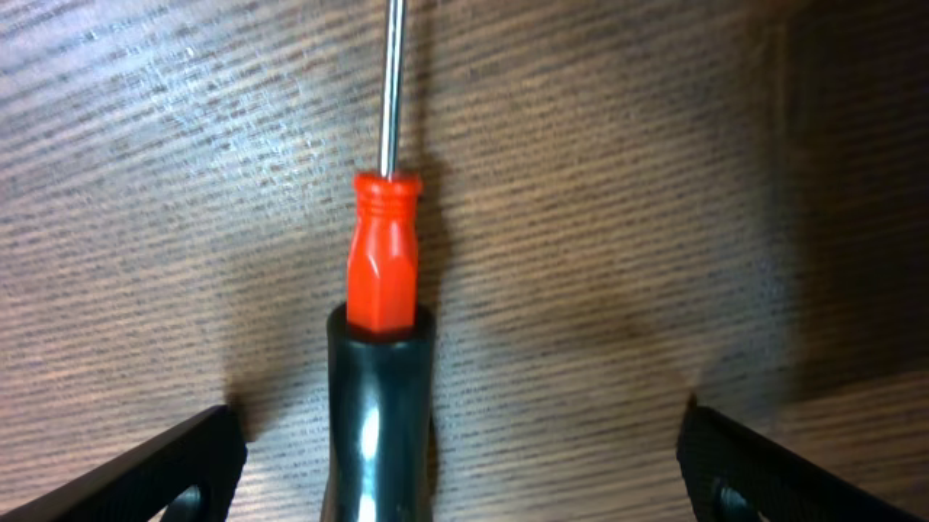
| gripper tip distance to the screwdriver near (379,326) (centimetres) | 3 |
